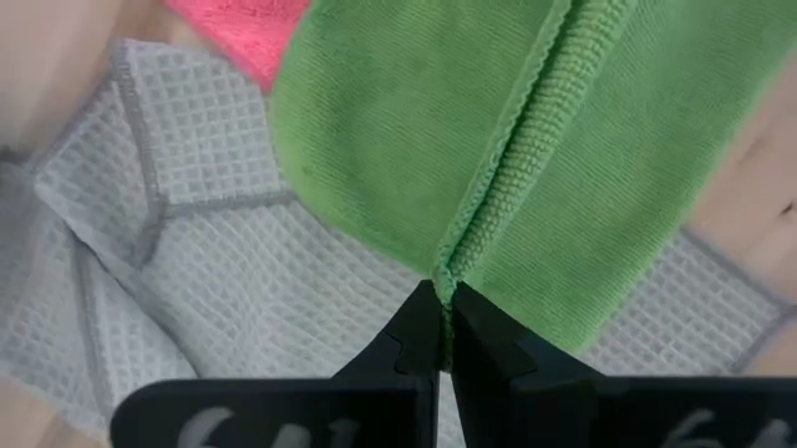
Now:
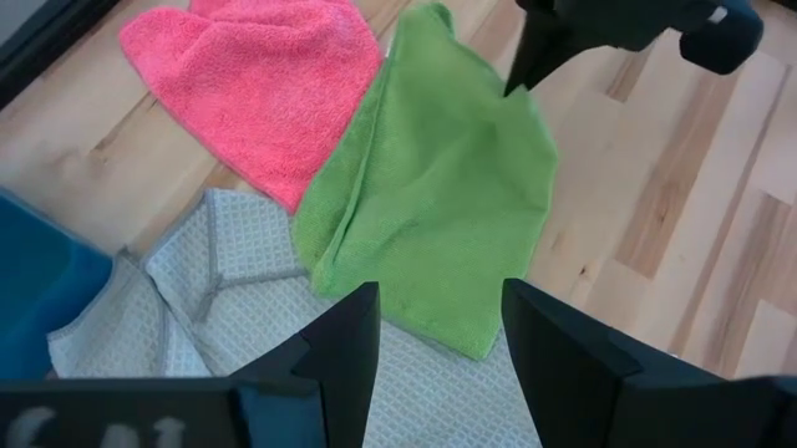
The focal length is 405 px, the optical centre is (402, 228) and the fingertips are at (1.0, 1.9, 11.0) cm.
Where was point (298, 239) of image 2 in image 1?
[279, 140]
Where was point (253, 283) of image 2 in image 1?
[220, 210]
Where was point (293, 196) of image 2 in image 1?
[268, 56]
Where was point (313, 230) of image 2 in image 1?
[302, 125]
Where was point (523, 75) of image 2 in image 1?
out of view
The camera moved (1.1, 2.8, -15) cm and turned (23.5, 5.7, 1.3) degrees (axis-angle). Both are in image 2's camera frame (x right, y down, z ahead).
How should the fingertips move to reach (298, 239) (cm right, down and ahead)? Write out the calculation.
Same point in image 1: (279, 140)
Lens distortion: small
With the camera's turn undone = (279, 140) rotated by (-23.5, -5.7, -1.3) degrees = (233, 312)
Shift in y = 312 - 239 = 73 px
Pixels from centre = 312 - 228 = 84 px
Depth = (focal length * move down - pixels from centre * move ahead) / shift = (405 * 2.8 - 84 * (-15)) / 73 = (1134 - (-1260)) / 73 = 2394 / 73 = 32.8 cm
Right of the camera = (x - centre x) * depth / focal length = (298 - 402) * 32.8 / 405 = -8.4 cm
Down from the camera = (y - centre y) * depth / focal length = (239 - 228) * 32.8 / 405 = 0.9 cm
Offset = (right, down, depth) - fingertips = (-8.4, 0.9, 32.8) - (1.0, 1.9, 11.0) = (-9.4, -1.0, 21.8) cm
Would the fingertips close on that exact spot? no
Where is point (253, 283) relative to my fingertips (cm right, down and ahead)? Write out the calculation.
Same point in image 1: (220, 210)
Lens distortion: small
With the camera's turn undone = (220, 210) rotated by (-23.5, -5.7, -1.3) degrees = (154, 393)
Shift in y = 393 - 283 = 110 px
Pixels from centre = 393 - 228 = 165 px
Depth = (focal length * move down - pixels from centre * move ahead) / shift = (405 * 2.8 - 165 * (-15)) / 110 = (1134 - (-2475)) / 110 = 3609 / 110 = 32.8 cm
Right of the camera = (x - centre x) * depth / focal length = (253 - 402) * 32.8 / 405 = -12.1 cm
Down from the camera = (y - centre y) * depth / focal length = (283 - 228) * 32.8 / 405 = 4.5 cm
Offset = (right, down, depth) - fingertips = (-12.1, 4.5, 32.8) - (1.0, 1.9, 11.0) = (-13.1, 2.6, 21.8) cm
Would the fingertips close on that exact spot? no
